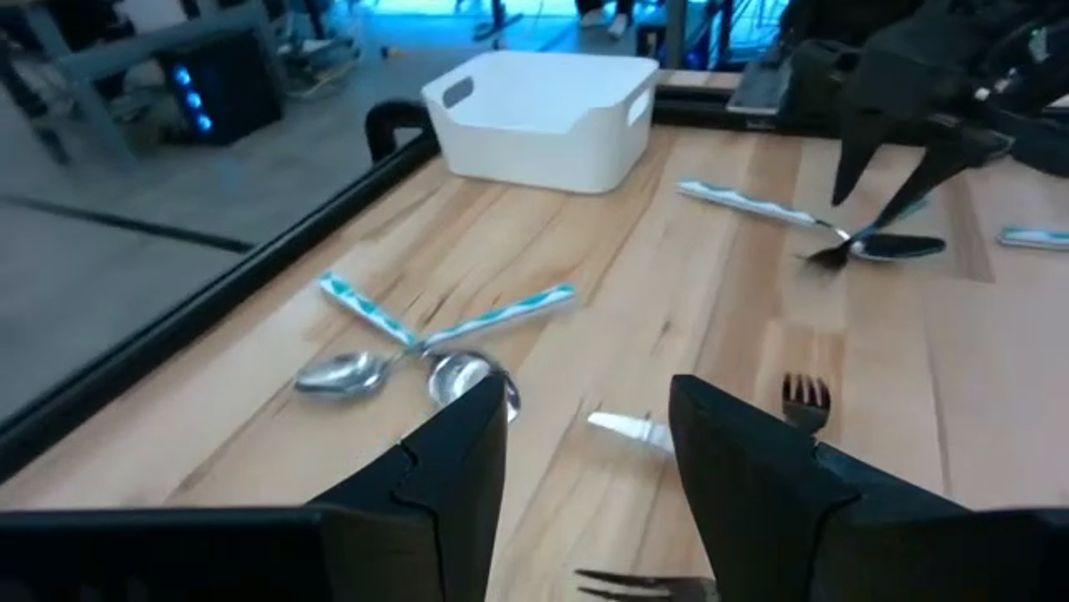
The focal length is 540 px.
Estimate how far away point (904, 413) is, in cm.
27.8
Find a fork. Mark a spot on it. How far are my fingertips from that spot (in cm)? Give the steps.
Where the fingertips would meet: at (590, 400), depth ≈ 11.0 cm
Fork: at (807, 395), depth ≈ 27.8 cm
Ahead = object depth − fingertip depth = 27.8 − 11.0 = 16.8 cm
Right of the fingertips ≈ 12.8 cm
Down from the fingertips ≈ 2.7 cm
Total distance = √(ahead² + right² + down²) = √(16.8² + 12.8² + 2.7²) = 21.3 cm
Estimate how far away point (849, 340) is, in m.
0.321
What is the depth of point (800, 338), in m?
0.326
